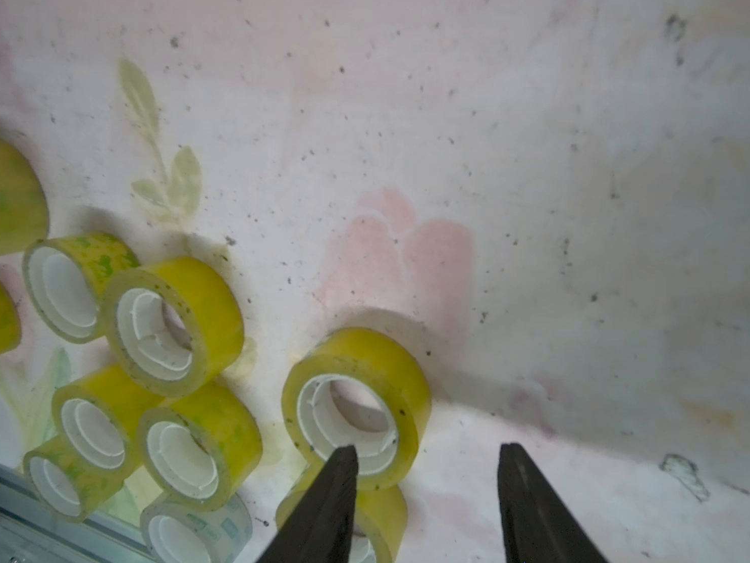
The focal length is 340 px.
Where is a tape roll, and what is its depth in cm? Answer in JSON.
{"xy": [360, 360], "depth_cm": 10.6}
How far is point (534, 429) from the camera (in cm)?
11.2
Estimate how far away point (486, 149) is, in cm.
9.3
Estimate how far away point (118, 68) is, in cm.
11.8
